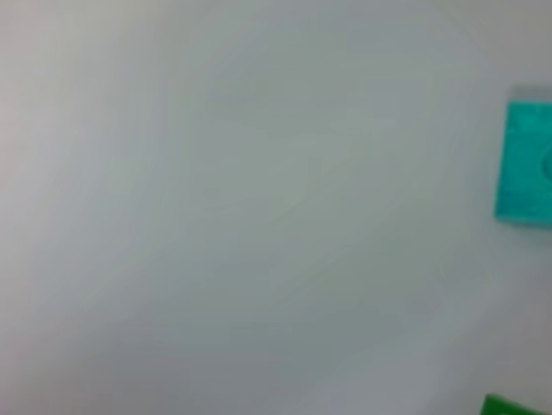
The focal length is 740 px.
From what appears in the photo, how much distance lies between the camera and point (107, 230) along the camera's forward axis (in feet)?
0.826

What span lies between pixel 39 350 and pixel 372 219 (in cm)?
12.2

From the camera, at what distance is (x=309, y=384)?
8.47 inches

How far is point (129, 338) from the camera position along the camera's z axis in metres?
0.240

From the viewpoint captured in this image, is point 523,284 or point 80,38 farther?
point 80,38

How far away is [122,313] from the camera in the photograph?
24.3 cm

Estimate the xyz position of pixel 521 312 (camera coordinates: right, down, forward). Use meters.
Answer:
(0.065, 0.028, 0.198)

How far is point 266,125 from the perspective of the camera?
0.776 feet

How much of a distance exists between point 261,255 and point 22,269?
9.1 cm

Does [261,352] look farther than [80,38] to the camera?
No

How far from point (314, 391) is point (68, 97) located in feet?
0.452

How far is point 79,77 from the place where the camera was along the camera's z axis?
269mm

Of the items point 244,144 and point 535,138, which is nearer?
point 535,138

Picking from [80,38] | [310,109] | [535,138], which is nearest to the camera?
[535,138]

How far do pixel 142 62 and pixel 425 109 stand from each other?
0.331 feet

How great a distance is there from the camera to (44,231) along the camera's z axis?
0.262m

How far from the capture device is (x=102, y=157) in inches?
10.16

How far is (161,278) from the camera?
240mm

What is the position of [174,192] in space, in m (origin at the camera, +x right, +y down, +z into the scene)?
(-0.033, -0.005, 0.245)

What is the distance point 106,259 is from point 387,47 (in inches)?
4.50

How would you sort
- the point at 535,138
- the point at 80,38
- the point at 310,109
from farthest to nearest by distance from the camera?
the point at 80,38, the point at 310,109, the point at 535,138

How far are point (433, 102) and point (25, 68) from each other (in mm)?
154

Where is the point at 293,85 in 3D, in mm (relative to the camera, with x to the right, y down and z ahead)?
(6, -39, 236)
